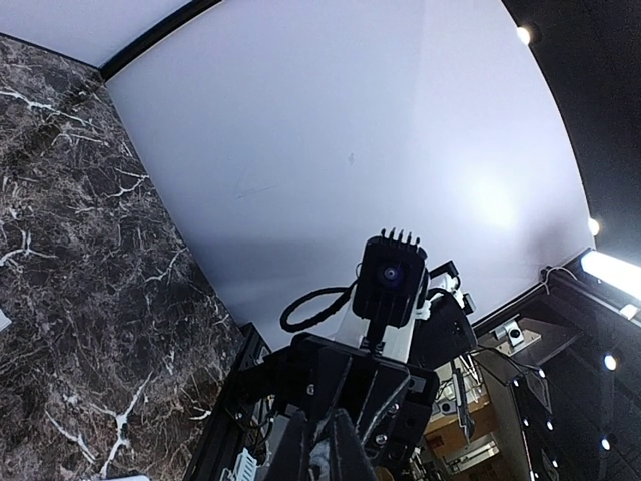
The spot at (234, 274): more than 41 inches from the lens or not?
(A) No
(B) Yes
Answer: A
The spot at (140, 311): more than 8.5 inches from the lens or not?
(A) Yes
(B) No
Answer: A
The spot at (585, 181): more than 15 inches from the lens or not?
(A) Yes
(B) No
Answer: A
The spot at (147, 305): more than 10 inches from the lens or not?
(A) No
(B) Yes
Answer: B
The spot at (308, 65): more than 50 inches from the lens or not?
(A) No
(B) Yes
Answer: A
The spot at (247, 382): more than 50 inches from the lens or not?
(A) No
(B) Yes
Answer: A
